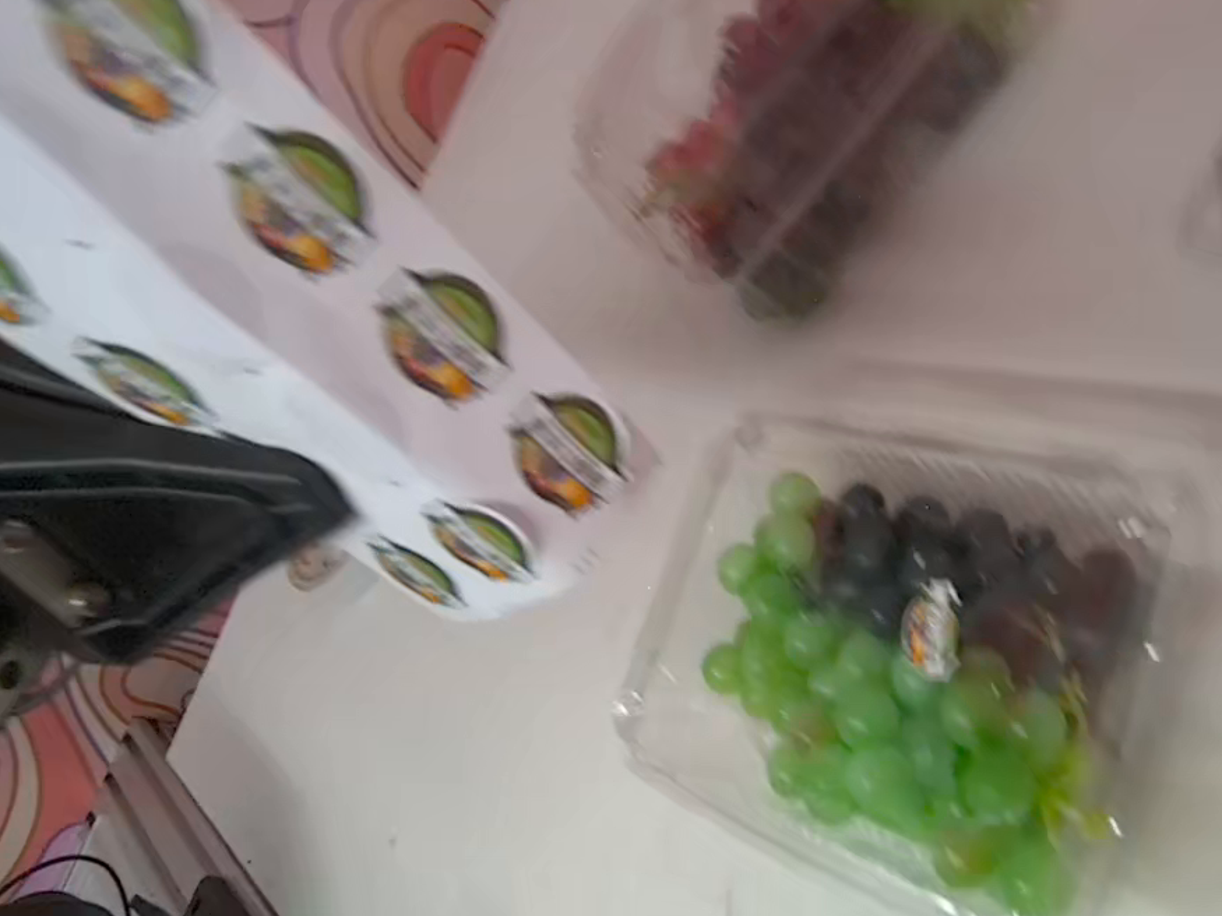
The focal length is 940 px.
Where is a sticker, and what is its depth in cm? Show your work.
Location: (439, 320)
Endpoints: (386, 346), (499, 326)
Apparent span = √((499 − 386)² + (346 − 326)²) = 115 px
Physical span ≈ 1.9 cm
Depth = focal length × physical span ÷ apparent span = 940 × 1.9 ÷ 115 = 15.5 cm
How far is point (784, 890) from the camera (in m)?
0.344
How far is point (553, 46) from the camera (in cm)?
67.3
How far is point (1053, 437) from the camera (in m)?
0.340
